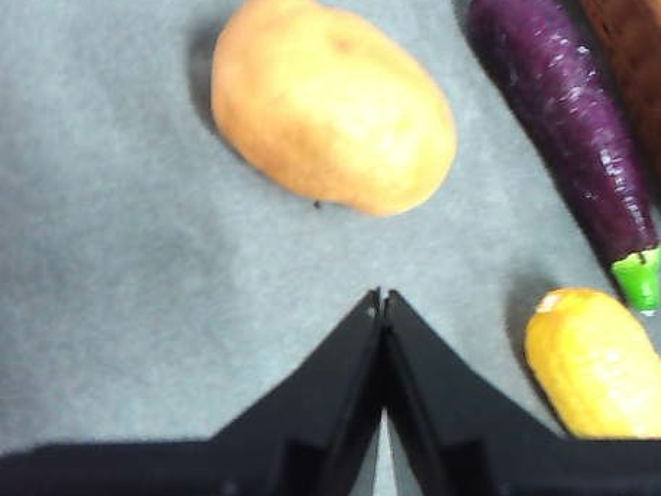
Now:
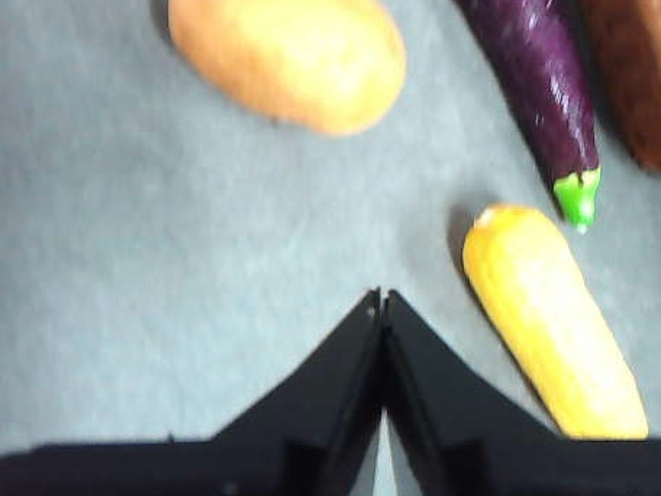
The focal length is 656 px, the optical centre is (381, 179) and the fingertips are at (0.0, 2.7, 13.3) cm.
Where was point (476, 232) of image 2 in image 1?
[538, 320]
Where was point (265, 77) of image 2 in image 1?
[315, 152]
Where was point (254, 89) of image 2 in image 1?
[301, 167]
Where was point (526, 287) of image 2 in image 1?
[604, 379]
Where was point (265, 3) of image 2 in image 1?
[315, 72]
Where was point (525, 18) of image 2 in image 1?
[568, 89]
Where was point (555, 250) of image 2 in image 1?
[631, 336]
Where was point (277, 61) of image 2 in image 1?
[328, 133]
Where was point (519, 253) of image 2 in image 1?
[591, 341]
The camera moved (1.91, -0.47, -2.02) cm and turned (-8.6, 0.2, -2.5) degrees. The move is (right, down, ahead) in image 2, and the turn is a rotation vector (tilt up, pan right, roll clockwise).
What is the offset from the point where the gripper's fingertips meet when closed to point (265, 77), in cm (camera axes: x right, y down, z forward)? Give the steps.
Match in image 1: (315, 152)
Lens distortion: small
With the camera's turn undone = (315, 152) rotated by (8.6, -0.2, 2.5) degrees = (315, 49)
Disparity in x = 315 - 265 = 50 px
Pixels from centre = 315 - 381 = -66 px
Depth = (focal length * move right - pixels from centre * move ahead) / disparity = (656 * 1.91 - (-66) * (-2.02)) / 50 = (1252.96 - 133.32) / 50 = 1119.64 / 50 = 22.4 cm
Right of the camera = (x - centre x) * depth / focal length = (265 - 381) * 22.4 / 656 = -4.0 cm
Down from the camera = (y - centre y) * depth / focal length = (77 - 179) * 22.4 / 656 = -3.5 cm
Offset = (right, down, depth) - fingertips = (-4.0, -3.5, 22.4) - (0.0, 2.7, 13.3) = (-4.0, -6.2, 9.1) cm
Between the fingers? no
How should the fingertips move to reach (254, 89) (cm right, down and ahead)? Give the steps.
Match in image 1: (301, 167)
Lens distortion: small
With the camera's turn undone = (301, 167) rotated by (8.6, -0.2, 2.5) degrees = (300, 64)
Disparity in x = 300 - 254 = 46 px
Pixels from centre = 300 - 381 = -81 px
Depth = (focal length * move right - pixels from centre * move ahead) / disparity = (656 * 1.91 - (-81) * (-2.02)) / 46 = (1252.96 - 163.62) / 46 = 1089.34 / 46 = 23.7 cm
Right of the camera = (x - centre x) * depth / focal length = (254 - 381) * 23.7 / 656 = -4.6 cm
Down from the camera = (y - centre y) * depth / focal length = (89 - 179) * 23.7 / 656 = -3.3 cm
Offset = (right, down, depth) - fingertips = (-4.6, -3.3, 23.7) - (0.0, 2.7, 13.3) = (-4.6, -6.0, 10.4) cm
Between the fingers? no
